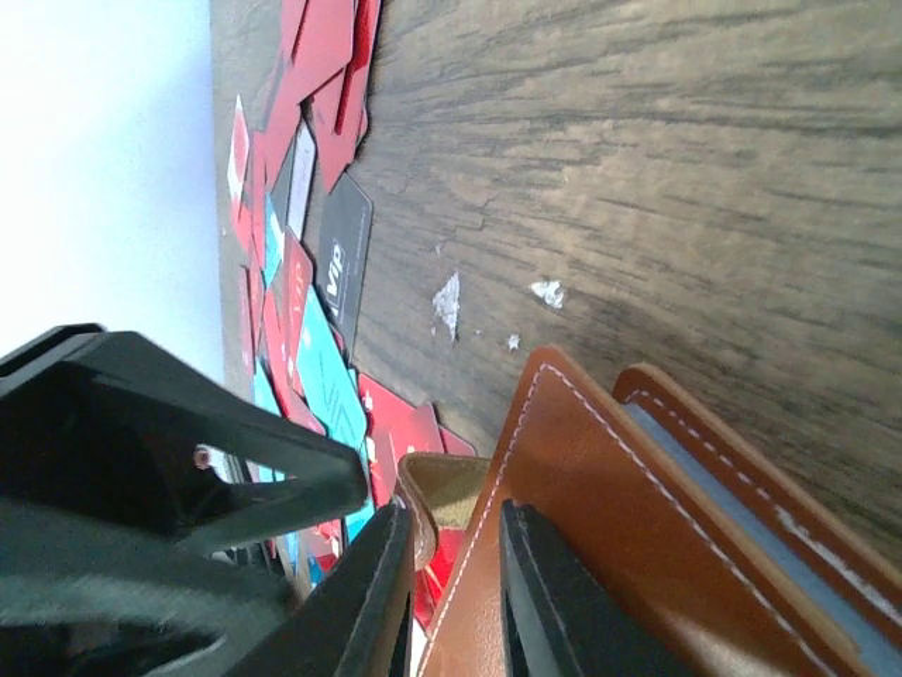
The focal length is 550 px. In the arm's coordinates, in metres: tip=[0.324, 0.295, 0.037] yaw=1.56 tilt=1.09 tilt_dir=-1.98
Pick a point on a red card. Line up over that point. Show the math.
Red card: at (299, 267)
Where the gripper would land: (510, 523)
Offset right in the picture ≈ -0.198 m
Offset up in the picture ≈ 0.055 m
Picture right, in the arm's axes = (cos(yaw), sin(yaw)) = (cos(1.56), sin(1.56)) = (0.011, 1.000)
Picture up, in the arm's axes = (-sin(yaw), cos(yaw)) = (-1.000, 0.011)
Move = offset right × picture right + offset up × picture up = -0.198 × (0.011, 1.000) + 0.055 × (-1.000, 0.011) = (-0.057, -0.197) m
Target = tip + move = (0.324, 0.295) + (-0.057, -0.197) = (0.267, 0.098) m
Length of the move = √((-0.057)² + (-0.197)²) = 0.205 m
Lined up before the move (within 0.02 m)? 0.205 ≥ 0.02, so no
